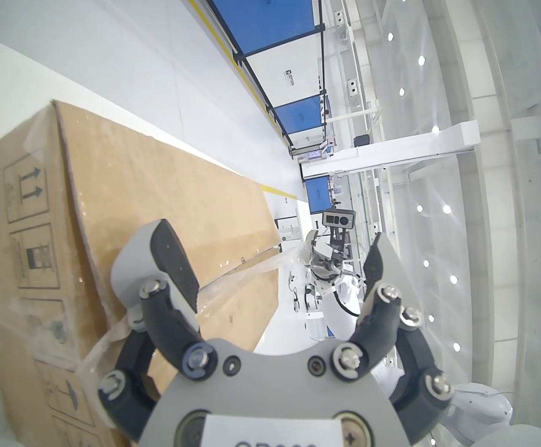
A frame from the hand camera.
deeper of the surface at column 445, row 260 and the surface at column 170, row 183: the surface at column 445, row 260
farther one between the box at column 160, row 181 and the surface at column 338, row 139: the surface at column 338, row 139
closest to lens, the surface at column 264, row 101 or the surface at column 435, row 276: the surface at column 264, row 101
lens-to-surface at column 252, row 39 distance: 2.22 metres
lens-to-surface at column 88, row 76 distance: 0.79 metres
